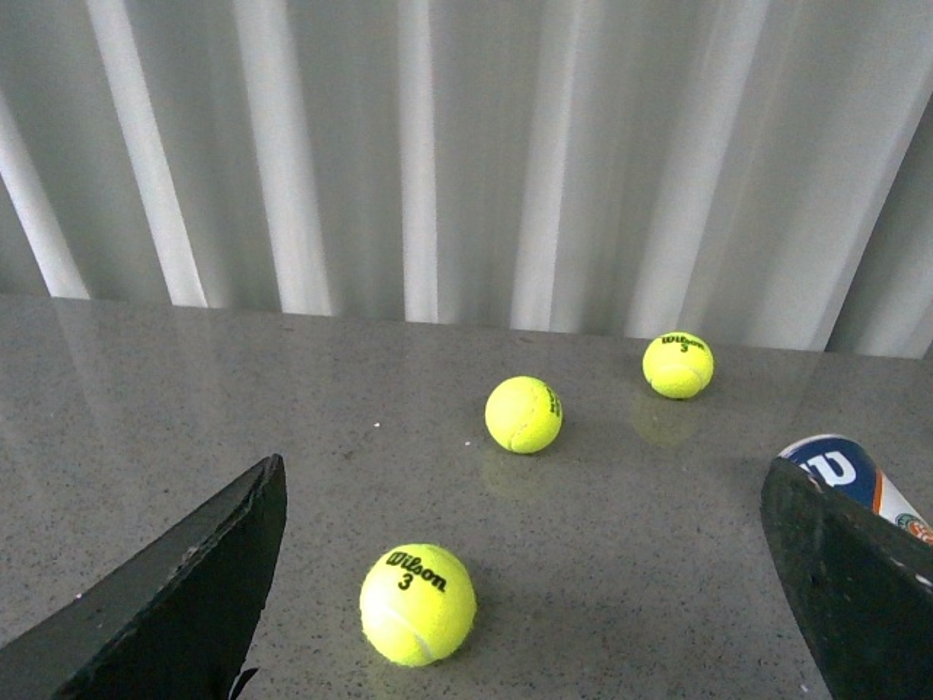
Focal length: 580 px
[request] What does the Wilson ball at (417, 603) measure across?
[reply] 69 mm
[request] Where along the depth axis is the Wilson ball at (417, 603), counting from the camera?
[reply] 318 mm
